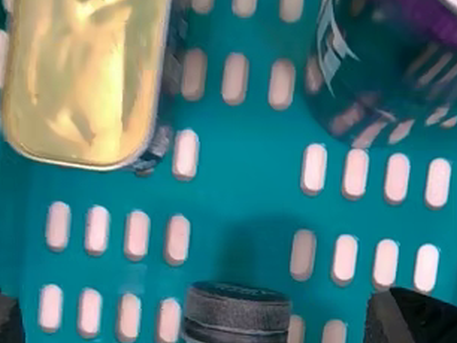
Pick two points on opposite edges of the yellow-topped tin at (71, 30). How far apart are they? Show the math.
Real size ≈ 5.5 cm
Edge pixels: (10, 24), (164, 39)
Size in pixels = √((164 − 10)² + (39 − 24)²) = 155 px
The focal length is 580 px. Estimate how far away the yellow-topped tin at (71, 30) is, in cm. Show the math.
Depth = focal length × real size ÷ size in pixels = 580 × 5.5 ÷ 155 = 20.6 cm
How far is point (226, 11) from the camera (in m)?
0.25
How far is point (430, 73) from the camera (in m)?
0.13
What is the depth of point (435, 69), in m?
0.12
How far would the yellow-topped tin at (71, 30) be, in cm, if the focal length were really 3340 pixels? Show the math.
Depth = focal length × real size ÷ size in pixels = 3340 × 5.5 ÷ 155 = 118.5 cm
